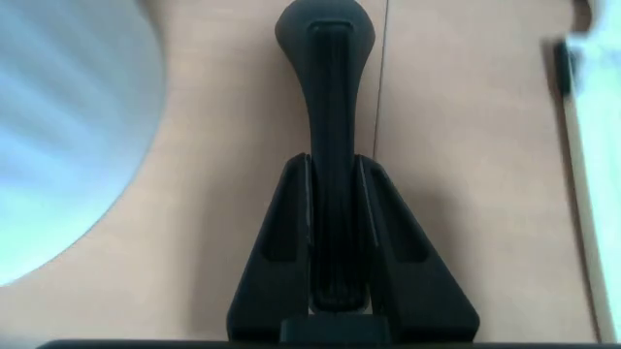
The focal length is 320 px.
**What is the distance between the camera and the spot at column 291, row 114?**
17.5 cm

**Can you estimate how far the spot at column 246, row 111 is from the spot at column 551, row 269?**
17.1 cm

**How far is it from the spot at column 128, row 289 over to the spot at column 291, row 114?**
11.7 cm

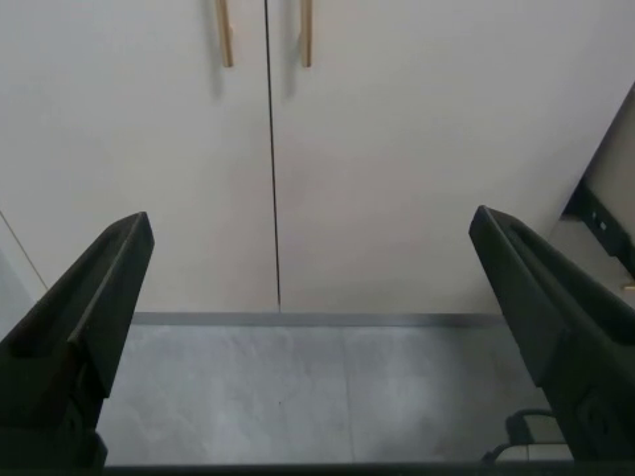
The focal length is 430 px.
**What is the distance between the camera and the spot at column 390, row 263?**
71.4 cm

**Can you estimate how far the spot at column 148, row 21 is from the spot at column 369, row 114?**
26.3 cm

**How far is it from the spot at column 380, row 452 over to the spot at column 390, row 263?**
32.5 cm

